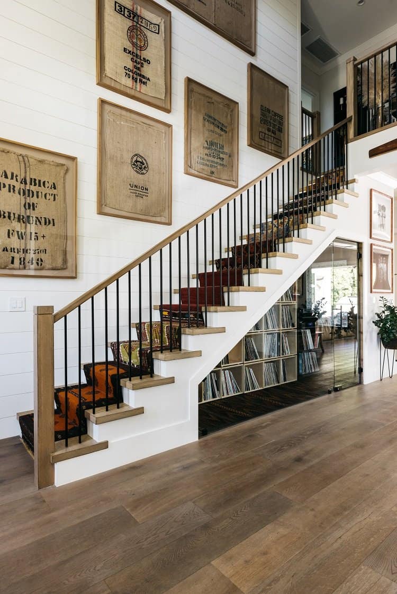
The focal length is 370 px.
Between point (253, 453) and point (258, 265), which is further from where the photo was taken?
point (258, 265)

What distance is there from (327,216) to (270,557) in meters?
3.51

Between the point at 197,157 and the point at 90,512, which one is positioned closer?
the point at 90,512

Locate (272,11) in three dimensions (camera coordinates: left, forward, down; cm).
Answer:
(-109, 535, -419)

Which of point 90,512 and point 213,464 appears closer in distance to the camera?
point 90,512

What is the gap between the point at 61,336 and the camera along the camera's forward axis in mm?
3256

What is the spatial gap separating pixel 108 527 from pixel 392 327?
440 cm

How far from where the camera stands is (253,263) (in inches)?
155

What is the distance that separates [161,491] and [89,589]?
0.75 metres

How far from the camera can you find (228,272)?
3.31 m

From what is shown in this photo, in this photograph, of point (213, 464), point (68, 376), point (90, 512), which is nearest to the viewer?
point (90, 512)

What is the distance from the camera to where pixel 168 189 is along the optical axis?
13.2ft

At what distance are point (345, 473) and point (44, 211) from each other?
308 centimetres

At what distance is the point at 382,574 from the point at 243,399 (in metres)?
2.62

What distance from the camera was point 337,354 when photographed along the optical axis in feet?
15.3

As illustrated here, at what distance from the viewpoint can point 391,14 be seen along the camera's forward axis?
20.5ft

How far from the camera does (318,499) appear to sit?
2107 mm

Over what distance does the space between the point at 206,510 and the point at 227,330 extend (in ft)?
4.90

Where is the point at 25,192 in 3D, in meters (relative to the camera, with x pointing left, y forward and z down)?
(1.45, 3.06, -0.88)

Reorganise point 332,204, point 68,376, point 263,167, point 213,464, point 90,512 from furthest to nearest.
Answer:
point 263,167, point 332,204, point 68,376, point 213,464, point 90,512

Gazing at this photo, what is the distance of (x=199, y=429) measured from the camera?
3154 mm

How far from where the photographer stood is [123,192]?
3.68m

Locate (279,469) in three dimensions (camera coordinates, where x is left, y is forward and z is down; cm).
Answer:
(-54, 245, 116)
